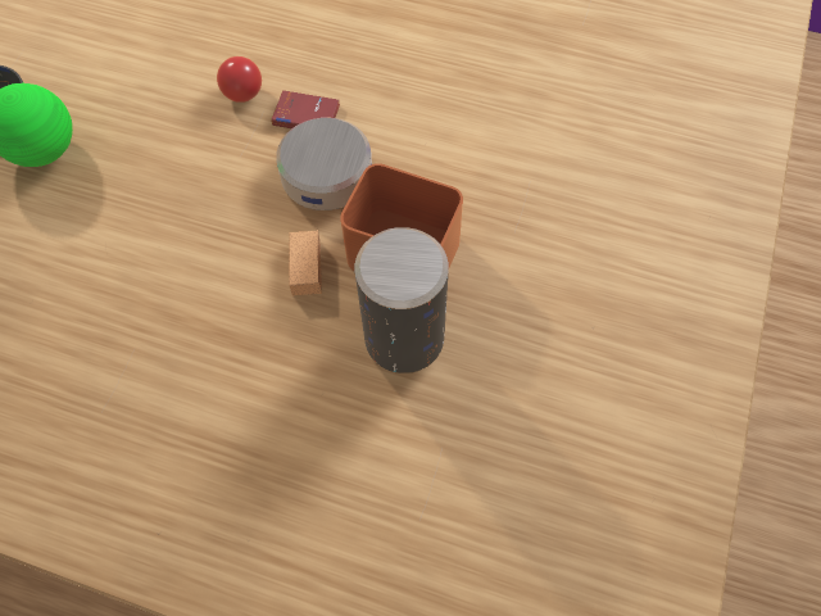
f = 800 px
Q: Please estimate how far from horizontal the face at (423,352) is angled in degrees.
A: 90°
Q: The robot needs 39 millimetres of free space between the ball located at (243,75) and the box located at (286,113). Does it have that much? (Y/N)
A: N
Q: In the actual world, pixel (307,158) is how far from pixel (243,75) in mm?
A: 116 millimetres
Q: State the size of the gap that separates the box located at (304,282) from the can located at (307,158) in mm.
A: 30 millimetres
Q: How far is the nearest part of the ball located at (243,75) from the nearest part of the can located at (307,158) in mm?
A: 68 millimetres
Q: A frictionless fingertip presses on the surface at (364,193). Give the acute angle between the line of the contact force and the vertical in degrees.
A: 90°
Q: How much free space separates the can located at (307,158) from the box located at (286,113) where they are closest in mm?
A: 4 millimetres
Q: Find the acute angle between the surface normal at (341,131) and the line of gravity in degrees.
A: 0°
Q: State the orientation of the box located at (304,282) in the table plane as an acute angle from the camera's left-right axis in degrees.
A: 86°
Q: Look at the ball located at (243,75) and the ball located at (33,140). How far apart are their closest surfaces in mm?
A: 137 millimetres
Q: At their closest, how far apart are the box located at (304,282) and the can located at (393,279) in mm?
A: 50 millimetres
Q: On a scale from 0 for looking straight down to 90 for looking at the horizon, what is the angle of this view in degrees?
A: 27°
